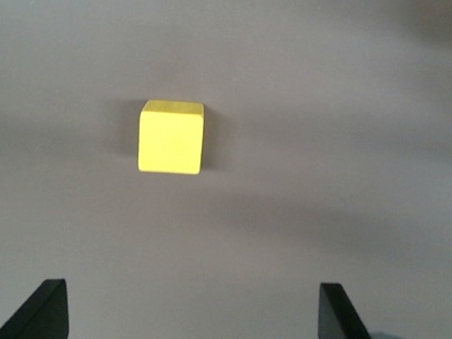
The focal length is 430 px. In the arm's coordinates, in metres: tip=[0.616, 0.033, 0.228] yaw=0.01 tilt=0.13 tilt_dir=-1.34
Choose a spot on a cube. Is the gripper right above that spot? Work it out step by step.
Cube: pixel (172, 137)
Where the gripper would land: (203, 154)
Offset right in the picture ≈ -0.024 m
Offset up in the picture ≈ 0.015 m
Picture right, in the arm's axes = (cos(yaw), sin(yaw)) = (cos(0.01), sin(0.01)) = (1.000, 0.010)
Picture up, in the arm's axes = (-sin(yaw), cos(yaw)) = (-0.010, 1.000)
Move = offset right * picture right + offset up * picture up = -0.024 * (1.000, 0.010) + 0.015 * (-0.010, 1.000) = (-0.024, 0.015) m
Goal = tip + move = (0.616, 0.033) + (-0.024, 0.015) = (0.592, 0.048) m
Distance to move = sqrt((-0.024)^2 + 0.015^2) = 0.028 m
Lined up (within 0.02 m)? 0.028 >= 0.02, so no
